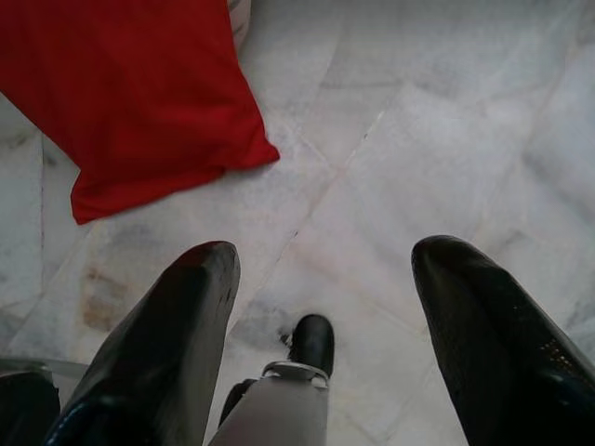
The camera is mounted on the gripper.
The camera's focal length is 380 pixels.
Question: Need the camera-distance difference: the surface at 108,244 minus the surface at 16,36. Report lengths in meters. Leave out the unit.
Answer: 0.248

Question: Determine whether the surface at 81,117 or the surface at 571,253 is closer to the camera.
Answer: surface at 81,117

Question: Check whether the distance from the camera to the surface at 122,60 exceeds 0.3 m. Return a boolean.
Answer: true

Question: Out of the surface at 510,34 and the surface at 192,157, which is closer in?
Answer: surface at 192,157

